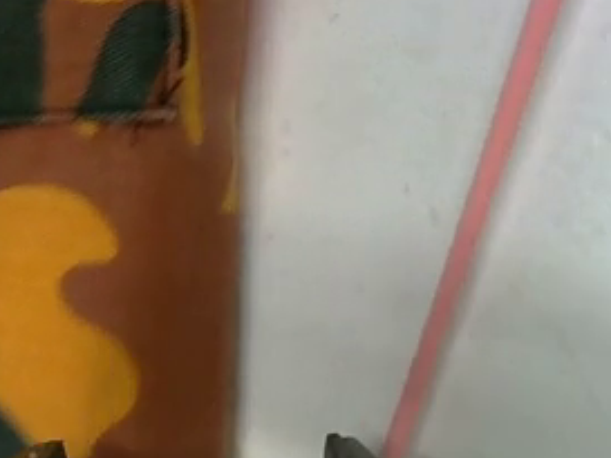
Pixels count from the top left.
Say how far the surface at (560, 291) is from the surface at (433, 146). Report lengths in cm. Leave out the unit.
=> 3.3
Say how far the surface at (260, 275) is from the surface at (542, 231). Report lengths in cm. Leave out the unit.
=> 5.4
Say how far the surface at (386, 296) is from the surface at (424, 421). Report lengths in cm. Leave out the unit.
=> 2.4
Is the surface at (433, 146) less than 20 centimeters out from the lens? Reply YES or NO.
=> YES
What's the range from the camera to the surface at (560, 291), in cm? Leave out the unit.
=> 15.2
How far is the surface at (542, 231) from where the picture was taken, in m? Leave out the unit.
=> 0.152
